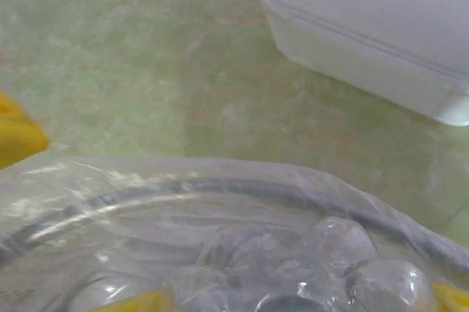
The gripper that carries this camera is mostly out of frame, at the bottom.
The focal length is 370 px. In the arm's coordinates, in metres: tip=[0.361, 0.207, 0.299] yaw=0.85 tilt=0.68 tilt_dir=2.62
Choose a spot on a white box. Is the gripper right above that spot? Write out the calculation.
White box: pixel (436, 23)
Where the gripper would land: (337, 263)
Error right in the image ≈ 0.096 m
Error up in the image ≈ 0.195 m
Image right, in the arm's axes = (cos(yaw), sin(yaw)) = (cos(0.85), sin(0.85)) = (0.660, 0.751)
Image up, in the arm's axes = (-sin(yaw), cos(yaw)) = (-0.751, 0.660)
Move = error right × image right + error up × image up = 0.096 × (0.660, 0.751) + 0.195 × (-0.751, 0.660) = (-0.083, 0.201) m
New position = tip + move = (0.361, 0.207) + (-0.083, 0.201) = (0.278, 0.408) m
Length of the move = √((-0.083)² + 0.201²) = 0.217 m
Lined up (within 0.02 m)? 0.217 ≥ 0.02, so no
